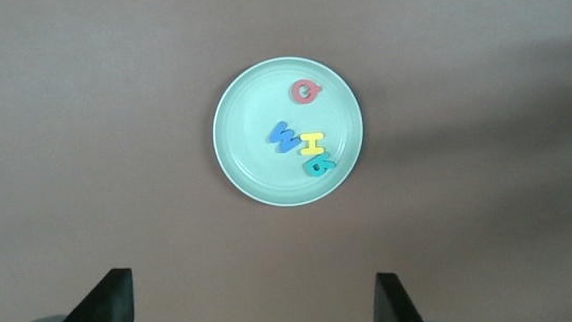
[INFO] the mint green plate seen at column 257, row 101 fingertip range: 40.8 centimetres
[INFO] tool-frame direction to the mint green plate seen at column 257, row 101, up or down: up
